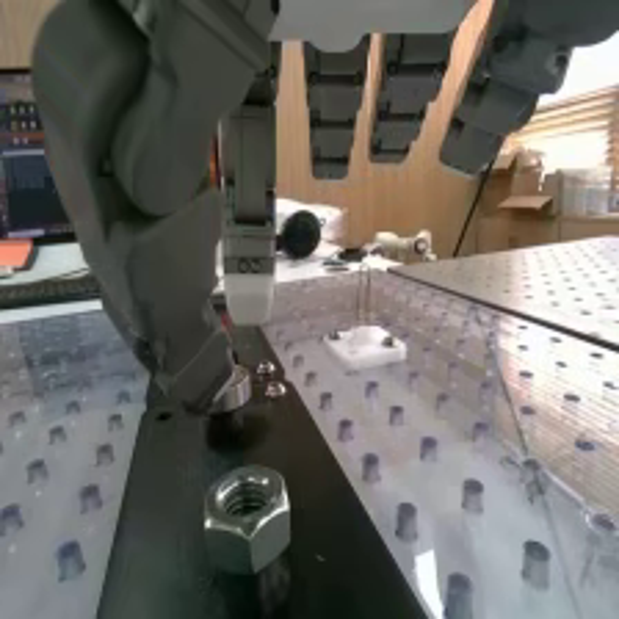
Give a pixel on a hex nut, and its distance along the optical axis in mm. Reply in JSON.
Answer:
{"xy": [250, 518], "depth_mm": 79}

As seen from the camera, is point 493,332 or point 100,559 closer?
point 100,559

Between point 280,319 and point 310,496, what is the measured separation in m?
0.200

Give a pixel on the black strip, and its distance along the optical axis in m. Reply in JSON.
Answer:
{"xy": [324, 504], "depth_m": 0.109}

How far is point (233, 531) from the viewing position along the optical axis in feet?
0.255

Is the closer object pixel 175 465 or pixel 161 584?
pixel 161 584

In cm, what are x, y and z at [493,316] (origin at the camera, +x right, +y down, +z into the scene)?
(13.1, 0.5, 27.5)

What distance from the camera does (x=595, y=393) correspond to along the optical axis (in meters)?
0.168

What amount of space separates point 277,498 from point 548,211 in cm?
303.6

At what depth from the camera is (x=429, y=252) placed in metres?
2.775

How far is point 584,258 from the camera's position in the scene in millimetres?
449

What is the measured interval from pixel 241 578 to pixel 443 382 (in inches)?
5.31

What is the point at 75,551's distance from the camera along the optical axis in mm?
112

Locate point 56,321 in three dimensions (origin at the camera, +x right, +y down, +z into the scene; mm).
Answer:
(-242, 10, 353)

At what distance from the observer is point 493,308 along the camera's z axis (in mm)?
296

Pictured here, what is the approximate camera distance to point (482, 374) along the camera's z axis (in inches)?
7.64

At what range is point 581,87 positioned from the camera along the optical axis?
2634mm

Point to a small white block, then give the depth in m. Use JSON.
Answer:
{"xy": [366, 346], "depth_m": 0.220}

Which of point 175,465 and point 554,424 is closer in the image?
point 175,465

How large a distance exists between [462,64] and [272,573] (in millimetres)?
3478
